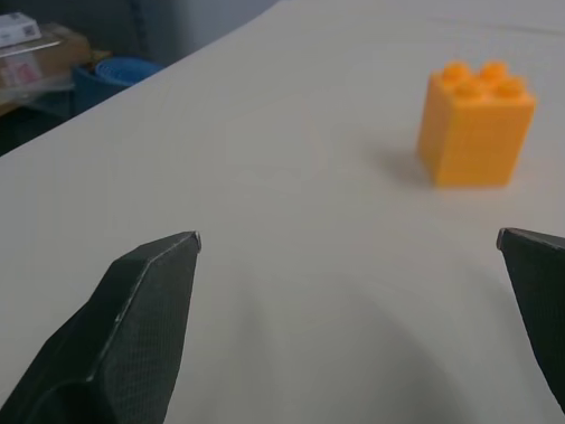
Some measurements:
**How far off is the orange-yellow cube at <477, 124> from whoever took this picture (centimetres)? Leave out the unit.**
17

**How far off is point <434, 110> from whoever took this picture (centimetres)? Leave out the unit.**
18

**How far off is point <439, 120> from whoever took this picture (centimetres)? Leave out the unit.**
18

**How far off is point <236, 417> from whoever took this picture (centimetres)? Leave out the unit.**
10

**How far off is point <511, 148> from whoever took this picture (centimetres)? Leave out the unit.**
17

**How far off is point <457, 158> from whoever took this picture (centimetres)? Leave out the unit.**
17

